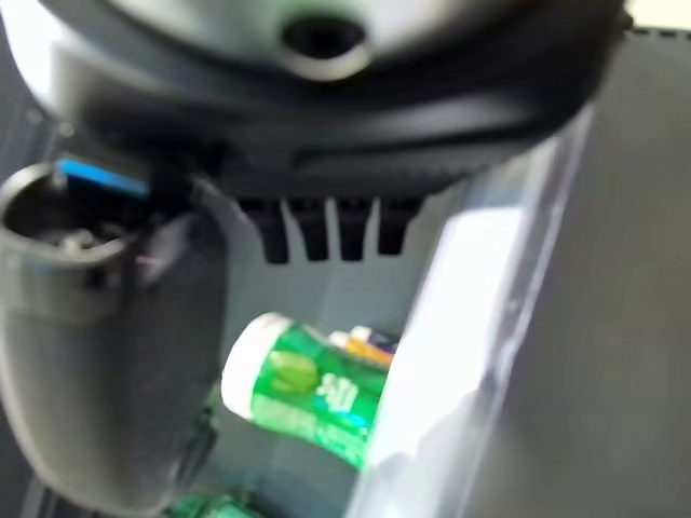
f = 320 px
Depth reading at the point at <222, 272> in cm?

About 9.7 cm.

What's the range from the camera to the point at <393, 403> in cm?

About 11.3 cm.

I need to know: is the point at <512, 294> over 30 cm from the camera?

No.

Quick check: how far is the point at <8, 190> from the point at <222, 272> in cm?

About 4.9 cm.

Work out how far the point at <109, 230> is from the point at <617, 277>. Use cm.

About 35.2 cm.

Need depth of the point at <636, 36> from the camera. Use cm.

About 29.8 cm.

How far off is the point at <109, 230> from whoever took this picture in cm?

About 7.0 cm.

Is the point at <617, 277> farther from the camera than the point at <8, 190>?

Yes.

